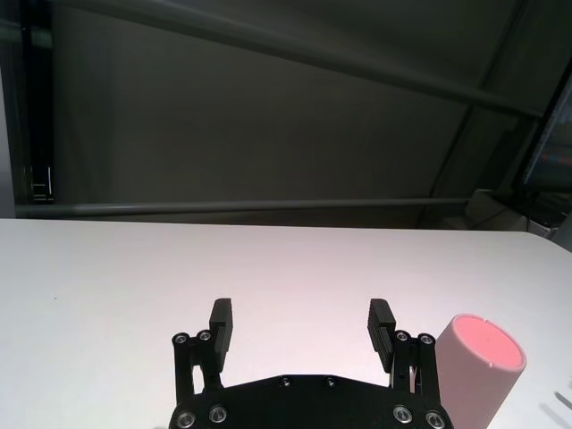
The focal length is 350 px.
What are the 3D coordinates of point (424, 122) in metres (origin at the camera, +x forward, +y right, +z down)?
(1.256, 0.511, -0.328)

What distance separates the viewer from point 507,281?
20.83 inches

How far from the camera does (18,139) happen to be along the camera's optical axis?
516 millimetres

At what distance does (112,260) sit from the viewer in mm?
349

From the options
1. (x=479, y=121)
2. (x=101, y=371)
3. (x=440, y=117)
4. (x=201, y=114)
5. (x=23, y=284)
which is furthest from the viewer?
(x=479, y=121)

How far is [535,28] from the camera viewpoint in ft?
4.17

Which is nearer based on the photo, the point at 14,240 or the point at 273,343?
the point at 273,343

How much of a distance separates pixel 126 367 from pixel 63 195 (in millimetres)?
695

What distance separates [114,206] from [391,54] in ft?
2.88

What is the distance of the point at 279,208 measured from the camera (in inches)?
34.55

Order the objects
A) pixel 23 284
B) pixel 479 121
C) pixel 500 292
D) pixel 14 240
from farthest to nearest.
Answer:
pixel 479 121 > pixel 500 292 > pixel 14 240 > pixel 23 284

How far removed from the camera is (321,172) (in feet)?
3.72

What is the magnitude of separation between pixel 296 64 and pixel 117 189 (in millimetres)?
546

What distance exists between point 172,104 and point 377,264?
1.943 ft

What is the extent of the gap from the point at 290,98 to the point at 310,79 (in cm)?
7.8

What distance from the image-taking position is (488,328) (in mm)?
262

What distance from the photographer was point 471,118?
4.462 ft

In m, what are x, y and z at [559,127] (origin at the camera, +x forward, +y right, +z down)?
(0.944, 0.751, -0.236)

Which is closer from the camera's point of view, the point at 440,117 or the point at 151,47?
the point at 151,47

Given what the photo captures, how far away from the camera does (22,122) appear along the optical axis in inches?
25.22

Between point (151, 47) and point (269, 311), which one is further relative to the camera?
point (151, 47)

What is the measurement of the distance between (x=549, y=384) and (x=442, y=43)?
1071 millimetres

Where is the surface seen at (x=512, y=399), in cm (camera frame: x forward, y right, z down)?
(32.0, 21.2, 17.2)
